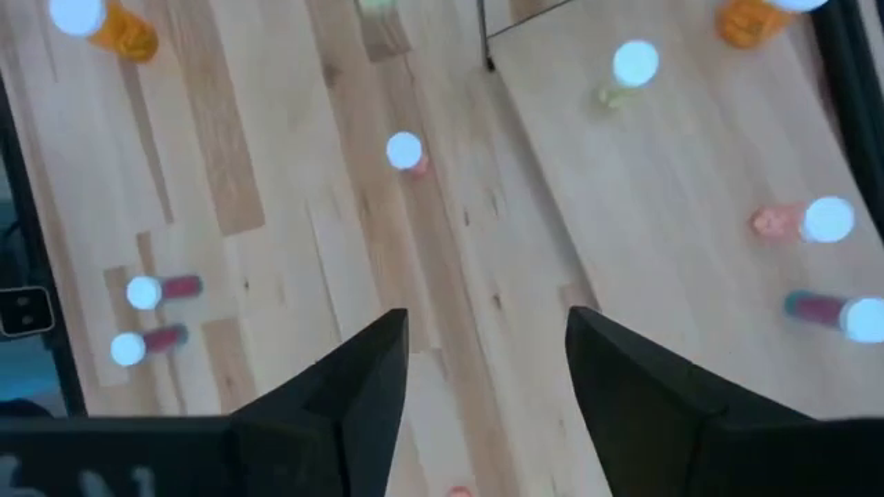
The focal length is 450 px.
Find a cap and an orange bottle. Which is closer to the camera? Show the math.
Cap: pixel (826, 227), depth ≈ 26.1 cm
Orange bottle: pixel (87, 26), depth ≈ 36.0 cm
Comparison: 26.1 < 36.0
Answer: cap
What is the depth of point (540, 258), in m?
0.387
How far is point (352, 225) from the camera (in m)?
0.406
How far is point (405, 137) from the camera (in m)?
0.337
